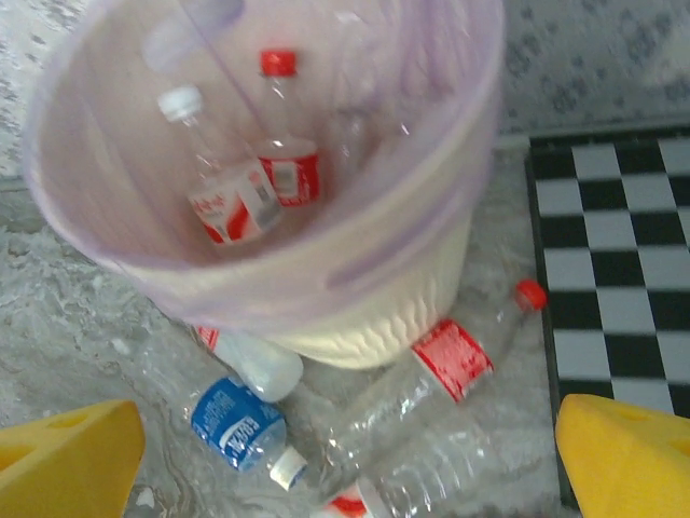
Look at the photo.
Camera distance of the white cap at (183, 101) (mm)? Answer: ~320 mm
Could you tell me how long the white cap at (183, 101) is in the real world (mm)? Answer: ~32 mm
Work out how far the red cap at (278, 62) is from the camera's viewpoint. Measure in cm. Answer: ~34.6 cm
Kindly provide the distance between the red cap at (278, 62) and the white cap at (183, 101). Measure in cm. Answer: ~8.5 cm
